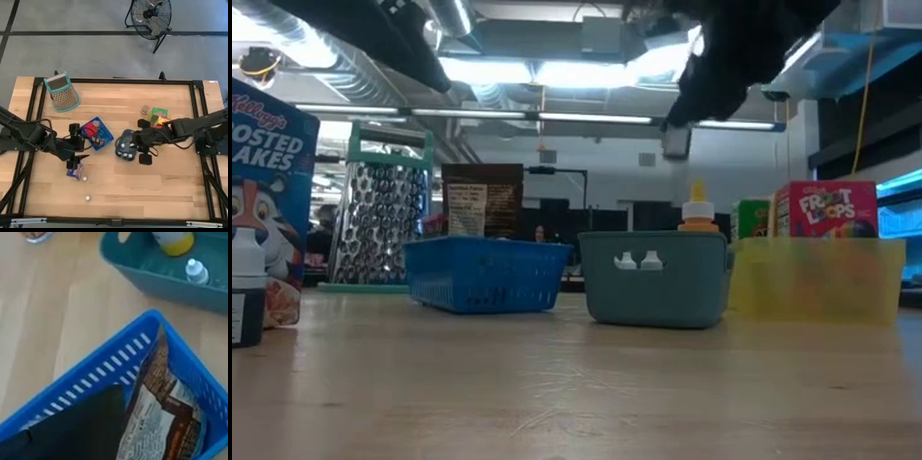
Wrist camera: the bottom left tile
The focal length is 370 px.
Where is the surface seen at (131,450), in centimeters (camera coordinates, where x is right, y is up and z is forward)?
(1.1, -5.9, 21.1)

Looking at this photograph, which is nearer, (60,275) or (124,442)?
(124,442)

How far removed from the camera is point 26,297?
0.421 metres

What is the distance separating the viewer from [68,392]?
290 mm

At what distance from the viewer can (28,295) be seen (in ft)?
1.381

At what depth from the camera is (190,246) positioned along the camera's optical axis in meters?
0.347

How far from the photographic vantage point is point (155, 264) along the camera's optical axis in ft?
1.188

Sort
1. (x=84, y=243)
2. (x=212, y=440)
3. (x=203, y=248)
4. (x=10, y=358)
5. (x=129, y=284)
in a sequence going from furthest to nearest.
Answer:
(x=84, y=243)
(x=10, y=358)
(x=129, y=284)
(x=203, y=248)
(x=212, y=440)

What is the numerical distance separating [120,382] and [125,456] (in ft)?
0.341

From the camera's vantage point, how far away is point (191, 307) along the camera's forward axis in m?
0.326

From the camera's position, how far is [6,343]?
0.404 meters

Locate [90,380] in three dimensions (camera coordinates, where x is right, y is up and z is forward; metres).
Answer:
(-0.016, -0.026, 0.291)

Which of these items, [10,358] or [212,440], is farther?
[10,358]

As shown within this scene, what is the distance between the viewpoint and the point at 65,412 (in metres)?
0.089

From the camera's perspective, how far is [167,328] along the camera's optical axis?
0.262 metres

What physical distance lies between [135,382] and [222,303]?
13.0 centimetres

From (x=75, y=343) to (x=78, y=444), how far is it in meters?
0.289

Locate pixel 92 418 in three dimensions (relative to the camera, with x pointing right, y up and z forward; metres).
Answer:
(-0.005, -0.017, 0.087)

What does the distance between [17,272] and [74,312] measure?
10.4 cm

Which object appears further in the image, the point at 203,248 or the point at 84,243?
the point at 84,243

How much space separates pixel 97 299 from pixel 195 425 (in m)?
0.179

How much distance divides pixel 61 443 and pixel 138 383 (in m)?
0.117

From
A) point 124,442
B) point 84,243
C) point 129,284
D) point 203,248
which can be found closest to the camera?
point 124,442
